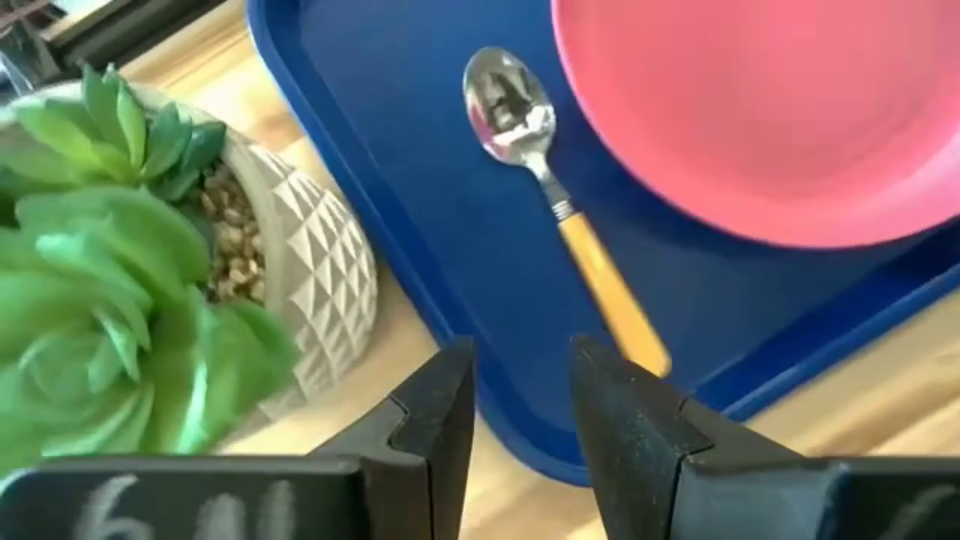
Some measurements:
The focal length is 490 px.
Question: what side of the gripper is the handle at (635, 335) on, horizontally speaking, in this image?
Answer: right

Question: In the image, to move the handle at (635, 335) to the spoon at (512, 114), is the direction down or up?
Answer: up

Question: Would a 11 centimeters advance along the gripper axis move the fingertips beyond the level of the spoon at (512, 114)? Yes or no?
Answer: no

